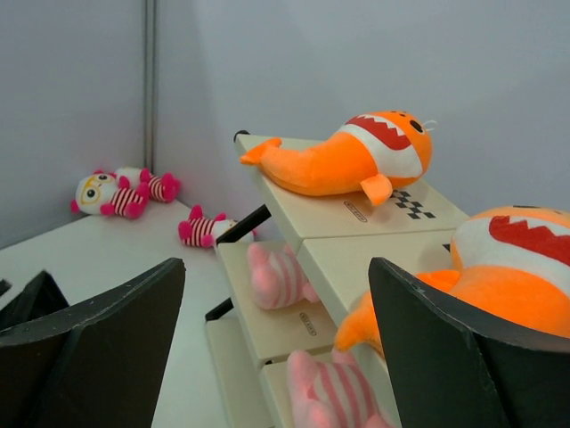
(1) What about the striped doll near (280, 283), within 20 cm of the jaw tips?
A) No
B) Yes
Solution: A
